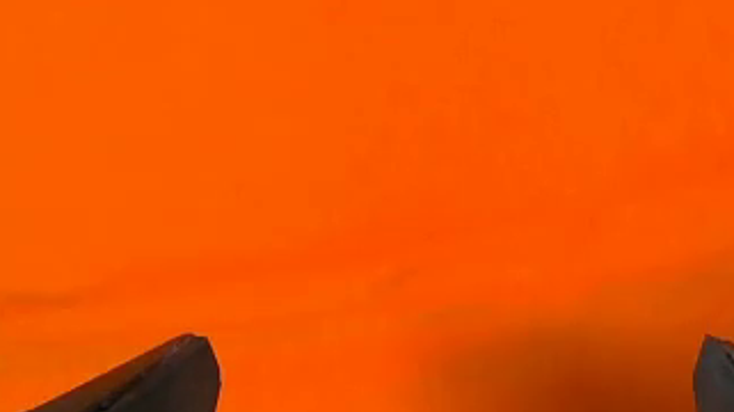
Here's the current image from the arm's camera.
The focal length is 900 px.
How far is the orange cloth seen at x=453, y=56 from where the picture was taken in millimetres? Approx. 237 mm.
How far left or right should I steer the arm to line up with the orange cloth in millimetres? 5 mm left.
